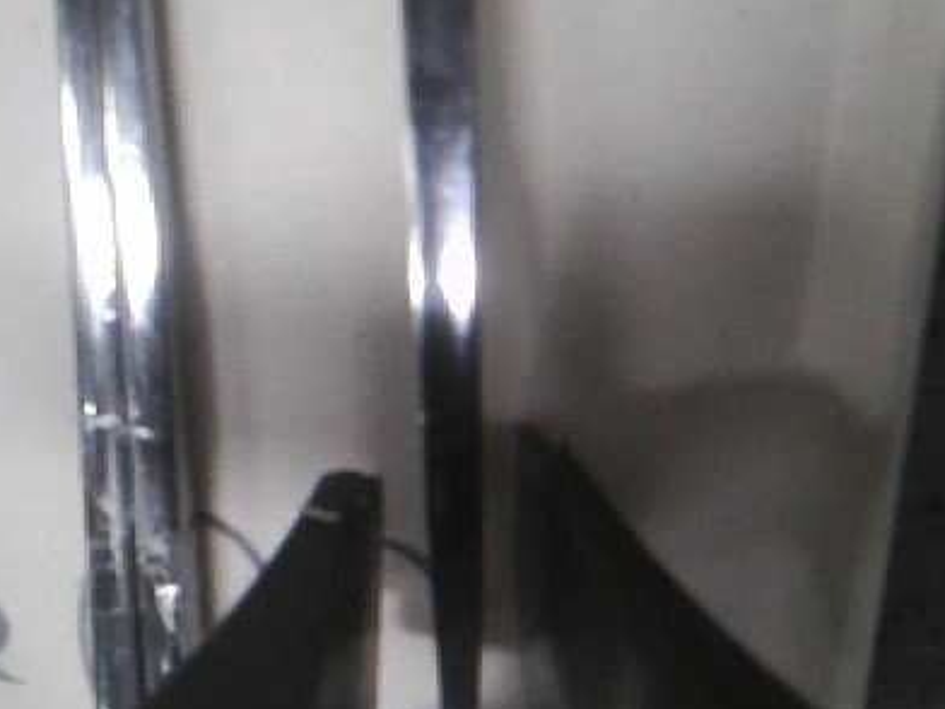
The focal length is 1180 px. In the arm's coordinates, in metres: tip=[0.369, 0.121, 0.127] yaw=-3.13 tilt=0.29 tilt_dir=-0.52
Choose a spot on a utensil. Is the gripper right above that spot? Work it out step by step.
Utensil: pixel (452, 61)
Where the gripper would land: (486, 517)
Error right in the image: about -0.002 m
Error up in the image: about 0.048 m
Image right, in the arm's axes = (cos(yaw), sin(yaw)) = (cos(-3.13), sin(-3.13)) = (-1.000, -0.012)
Image up, in the arm's axes = (-sin(yaw), cos(yaw)) = (0.012, -1.000)
Move = error right * image right + error up * image up = -0.002 * (-1.000, -0.012) + 0.048 * (0.012, -1.000) = (0.003, -0.048) m
Target = tip + move = (0.369, 0.121) + (0.003, -0.048) = (0.372, 0.073) m
Length of the move = sqrt(0.003^2 + (-0.048)^2) = 0.048 m
Lined up (within 0.02 m)? 0.048 >= 0.02, so no
